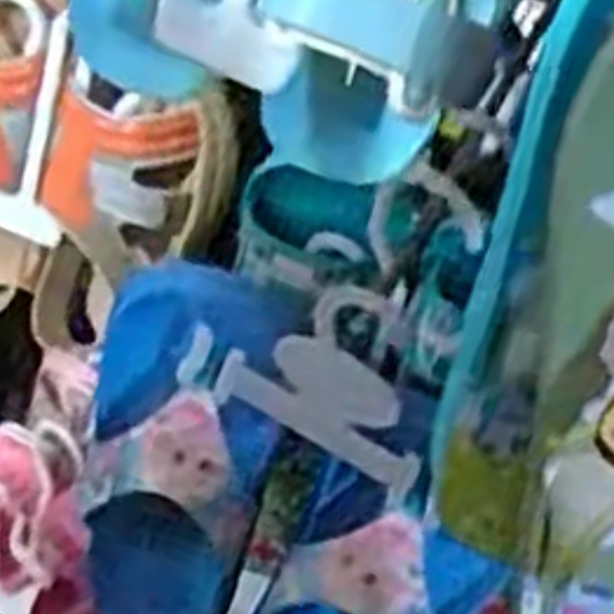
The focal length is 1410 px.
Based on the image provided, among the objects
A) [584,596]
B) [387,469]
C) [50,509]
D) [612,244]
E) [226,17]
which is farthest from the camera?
[50,509]

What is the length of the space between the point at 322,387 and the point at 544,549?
0.629 ft

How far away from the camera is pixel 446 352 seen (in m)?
0.54

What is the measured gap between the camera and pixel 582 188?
292 mm

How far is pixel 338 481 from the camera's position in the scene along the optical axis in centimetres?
56.3

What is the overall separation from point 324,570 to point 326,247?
0.12 m

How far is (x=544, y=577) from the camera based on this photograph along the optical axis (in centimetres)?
32.6

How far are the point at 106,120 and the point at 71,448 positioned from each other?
0.914ft

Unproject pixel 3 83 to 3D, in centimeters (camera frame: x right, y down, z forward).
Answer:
(-13.1, -9.6, 60.4)

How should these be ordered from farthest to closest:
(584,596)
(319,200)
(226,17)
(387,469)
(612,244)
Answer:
(319,200), (387,469), (226,17), (584,596), (612,244)

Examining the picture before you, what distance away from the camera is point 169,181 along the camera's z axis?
0.60m

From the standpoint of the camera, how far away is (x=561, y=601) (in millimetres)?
329

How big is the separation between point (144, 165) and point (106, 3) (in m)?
0.20

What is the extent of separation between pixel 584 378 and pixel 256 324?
214mm

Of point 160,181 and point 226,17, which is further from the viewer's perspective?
point 160,181

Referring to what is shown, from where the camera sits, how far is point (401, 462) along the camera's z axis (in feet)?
1.67

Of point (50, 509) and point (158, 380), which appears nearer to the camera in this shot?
point (158, 380)

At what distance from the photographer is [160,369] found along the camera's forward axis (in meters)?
0.54

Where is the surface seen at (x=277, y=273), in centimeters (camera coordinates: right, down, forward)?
(-1.2, -1.3, 55.1)

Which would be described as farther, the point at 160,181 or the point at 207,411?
the point at 160,181

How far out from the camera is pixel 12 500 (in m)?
0.84

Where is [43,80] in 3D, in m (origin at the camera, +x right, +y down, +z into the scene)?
(-0.112, -0.096, 0.598)

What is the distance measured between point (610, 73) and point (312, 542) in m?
0.30
